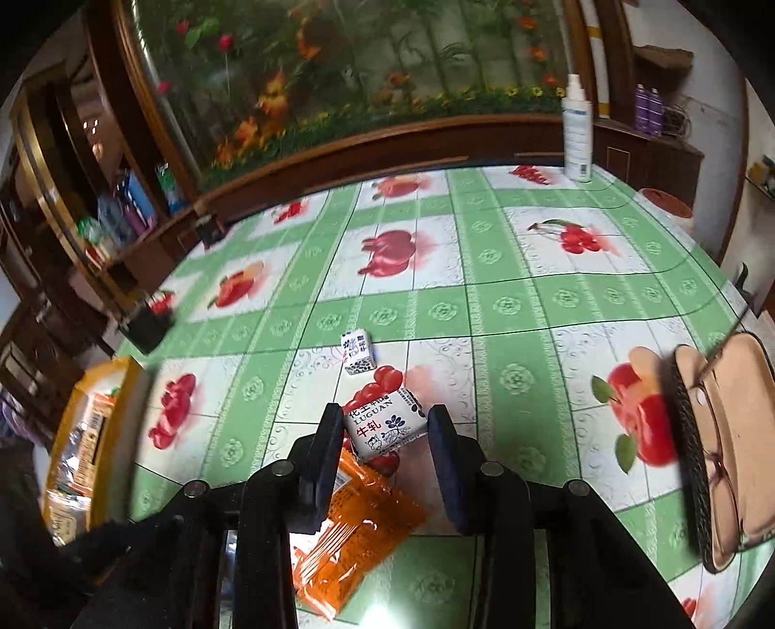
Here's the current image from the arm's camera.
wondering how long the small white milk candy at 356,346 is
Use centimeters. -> About 3.2 centimetres.
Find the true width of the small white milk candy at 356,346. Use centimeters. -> Probably around 2.1 centimetres.
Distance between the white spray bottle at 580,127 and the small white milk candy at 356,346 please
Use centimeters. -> Close to 43.3 centimetres.
